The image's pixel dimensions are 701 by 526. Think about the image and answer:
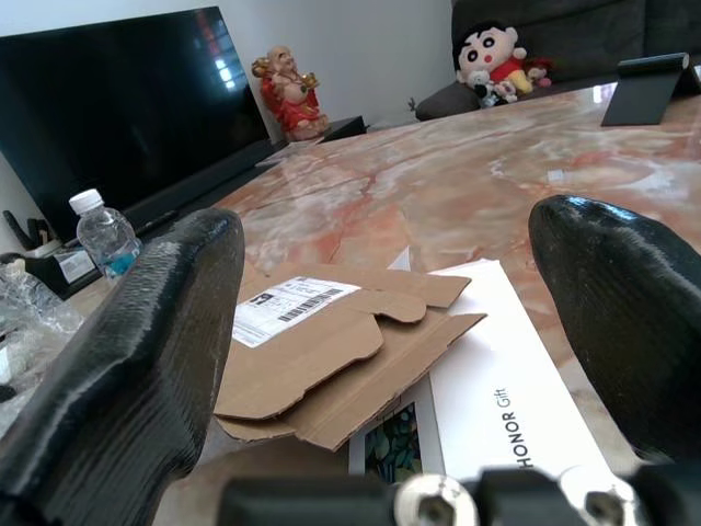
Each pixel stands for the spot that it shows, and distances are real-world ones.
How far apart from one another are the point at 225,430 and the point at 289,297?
146 mm

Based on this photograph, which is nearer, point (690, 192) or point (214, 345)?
point (214, 345)

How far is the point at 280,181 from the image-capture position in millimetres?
824

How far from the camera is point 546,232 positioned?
93 millimetres

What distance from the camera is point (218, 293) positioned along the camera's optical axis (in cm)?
8.0

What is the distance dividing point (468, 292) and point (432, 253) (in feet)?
0.382

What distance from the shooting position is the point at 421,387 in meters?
0.216

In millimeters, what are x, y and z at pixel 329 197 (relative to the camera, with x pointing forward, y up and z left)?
(635, 85, 28)

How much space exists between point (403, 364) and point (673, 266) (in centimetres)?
15.1

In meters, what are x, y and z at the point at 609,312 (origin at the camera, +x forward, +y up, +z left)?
(0.073, -0.009, -0.043)

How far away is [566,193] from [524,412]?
0.277 m

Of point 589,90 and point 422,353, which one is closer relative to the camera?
point 422,353

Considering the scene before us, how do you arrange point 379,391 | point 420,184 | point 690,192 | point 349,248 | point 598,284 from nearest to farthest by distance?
1. point 598,284
2. point 379,391
3. point 690,192
4. point 349,248
5. point 420,184

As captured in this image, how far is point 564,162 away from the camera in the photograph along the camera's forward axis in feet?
1.525

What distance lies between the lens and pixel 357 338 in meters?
0.237

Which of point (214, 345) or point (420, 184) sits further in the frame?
point (420, 184)

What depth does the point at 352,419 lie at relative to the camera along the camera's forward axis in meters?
0.180

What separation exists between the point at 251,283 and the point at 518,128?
0.455m

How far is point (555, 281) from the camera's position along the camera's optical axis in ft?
0.301

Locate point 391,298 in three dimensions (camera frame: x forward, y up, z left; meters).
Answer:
(0.270, -0.025, -0.026)

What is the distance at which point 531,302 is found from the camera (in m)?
0.280

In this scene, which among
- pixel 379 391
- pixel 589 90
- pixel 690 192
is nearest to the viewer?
pixel 379 391

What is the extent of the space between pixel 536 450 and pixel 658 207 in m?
0.251
